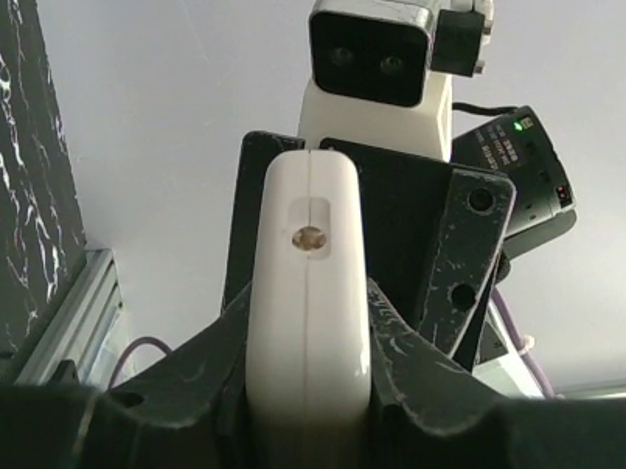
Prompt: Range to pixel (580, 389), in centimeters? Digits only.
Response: 89

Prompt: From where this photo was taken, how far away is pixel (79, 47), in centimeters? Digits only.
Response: 64

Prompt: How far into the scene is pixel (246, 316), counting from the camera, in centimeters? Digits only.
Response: 11

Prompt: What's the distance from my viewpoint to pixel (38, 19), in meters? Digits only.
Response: 0.56

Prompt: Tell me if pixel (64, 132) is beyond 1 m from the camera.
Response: No.

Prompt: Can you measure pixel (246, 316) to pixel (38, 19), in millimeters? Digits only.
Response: 557

